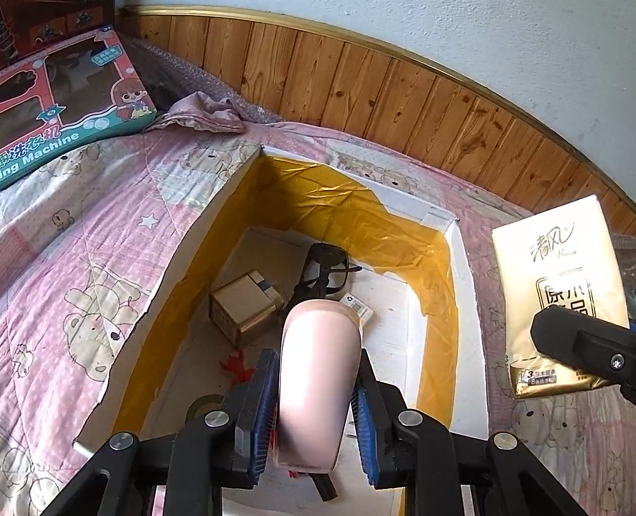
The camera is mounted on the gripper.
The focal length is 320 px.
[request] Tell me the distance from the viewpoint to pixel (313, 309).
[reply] 0.094 m
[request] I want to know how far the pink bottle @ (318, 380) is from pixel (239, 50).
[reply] 0.651 m
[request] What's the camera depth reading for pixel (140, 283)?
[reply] 0.303 m
